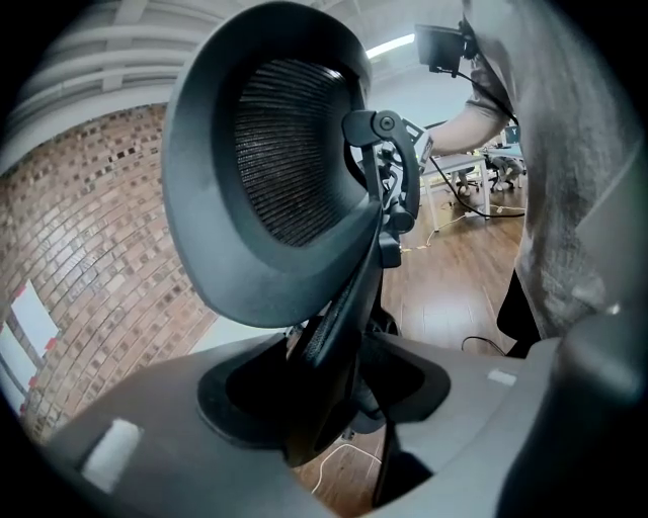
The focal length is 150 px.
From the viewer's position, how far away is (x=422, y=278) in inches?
47.61

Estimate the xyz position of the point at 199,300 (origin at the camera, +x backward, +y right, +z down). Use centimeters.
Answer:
(-72.1, -71.5, 24.7)

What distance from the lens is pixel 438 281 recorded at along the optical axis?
109.5 centimetres

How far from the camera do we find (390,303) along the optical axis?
1185mm

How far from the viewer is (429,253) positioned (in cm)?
140.1

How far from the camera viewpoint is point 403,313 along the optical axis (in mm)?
1053

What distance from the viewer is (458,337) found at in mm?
705

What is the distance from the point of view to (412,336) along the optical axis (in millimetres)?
875

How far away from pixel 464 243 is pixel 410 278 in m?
0.730

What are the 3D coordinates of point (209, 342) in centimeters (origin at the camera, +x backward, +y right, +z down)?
(-63.4, -60.8, 44.7)

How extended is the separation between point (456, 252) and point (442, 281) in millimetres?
417

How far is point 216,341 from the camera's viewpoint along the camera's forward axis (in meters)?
0.628

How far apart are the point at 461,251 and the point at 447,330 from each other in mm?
857

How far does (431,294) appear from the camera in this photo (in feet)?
3.423

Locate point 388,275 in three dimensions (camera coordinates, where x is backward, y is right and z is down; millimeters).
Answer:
(-1454, 639, 176)
